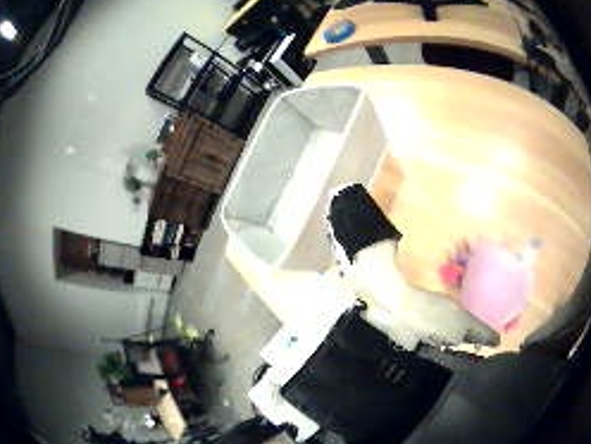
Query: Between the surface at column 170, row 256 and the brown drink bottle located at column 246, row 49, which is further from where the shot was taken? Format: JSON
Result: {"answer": null}
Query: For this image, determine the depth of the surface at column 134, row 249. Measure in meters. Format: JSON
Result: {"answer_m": 1.97}
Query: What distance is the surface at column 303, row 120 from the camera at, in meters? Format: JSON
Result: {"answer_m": 0.44}
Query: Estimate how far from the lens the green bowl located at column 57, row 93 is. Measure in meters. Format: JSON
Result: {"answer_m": null}
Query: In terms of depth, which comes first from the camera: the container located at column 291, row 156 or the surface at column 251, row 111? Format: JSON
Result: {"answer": "container located at column 291, row 156"}
